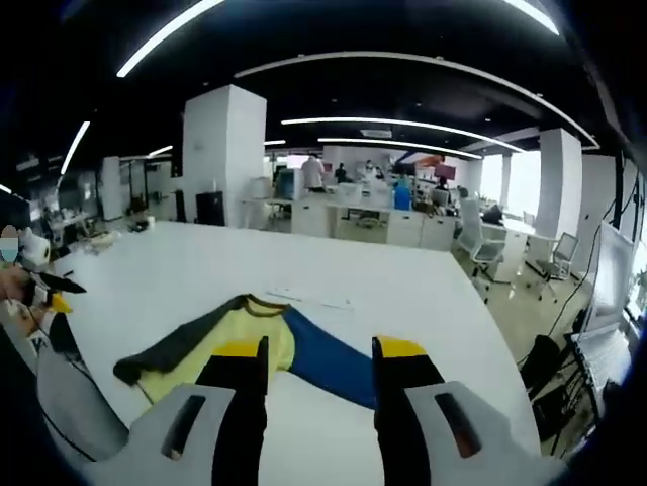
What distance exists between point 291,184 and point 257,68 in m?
1.823

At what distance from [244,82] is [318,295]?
3.653m

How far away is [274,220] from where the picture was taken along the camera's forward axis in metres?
4.477

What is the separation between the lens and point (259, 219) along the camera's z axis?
11.838ft

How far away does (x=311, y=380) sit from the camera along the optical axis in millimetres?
349

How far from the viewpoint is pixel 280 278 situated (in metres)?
0.748

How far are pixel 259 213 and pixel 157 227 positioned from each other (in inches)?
87.05

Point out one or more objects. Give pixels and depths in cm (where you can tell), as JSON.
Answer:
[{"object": "white pillar", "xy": [223, 152], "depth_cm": 258.6}, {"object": "garment", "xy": [217, 340]}]

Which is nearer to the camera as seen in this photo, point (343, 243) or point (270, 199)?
point (343, 243)

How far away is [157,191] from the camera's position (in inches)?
229.24

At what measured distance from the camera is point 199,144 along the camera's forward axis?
2636 millimetres

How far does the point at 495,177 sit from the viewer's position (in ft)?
16.296

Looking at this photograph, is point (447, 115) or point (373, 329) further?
point (447, 115)

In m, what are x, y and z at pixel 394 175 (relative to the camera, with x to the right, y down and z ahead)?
(2.243, -2.040, 5.892)

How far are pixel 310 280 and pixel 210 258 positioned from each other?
0.487 m

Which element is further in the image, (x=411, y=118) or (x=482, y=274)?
(x=411, y=118)

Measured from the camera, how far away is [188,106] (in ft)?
8.140

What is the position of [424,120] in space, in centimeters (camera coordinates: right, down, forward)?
(256.5, -301.9, 417.1)
